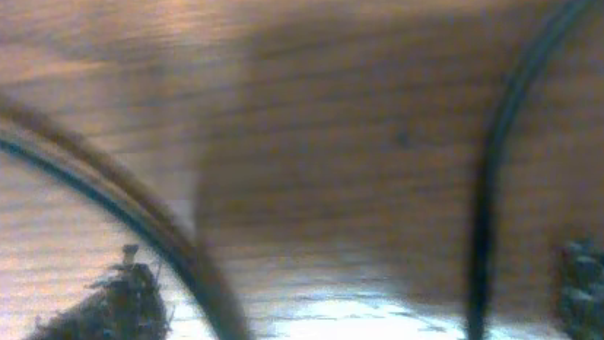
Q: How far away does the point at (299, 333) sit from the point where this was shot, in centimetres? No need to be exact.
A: 11 cm
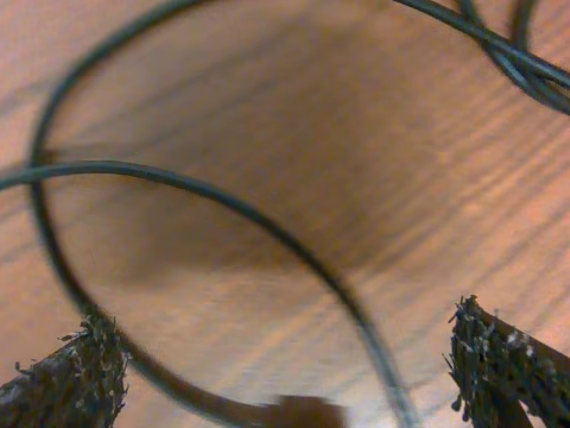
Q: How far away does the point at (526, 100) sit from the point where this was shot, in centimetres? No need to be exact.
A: 15 cm
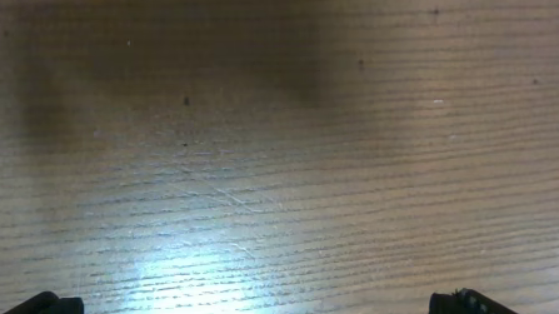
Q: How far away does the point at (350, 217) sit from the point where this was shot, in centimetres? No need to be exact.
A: 17 cm
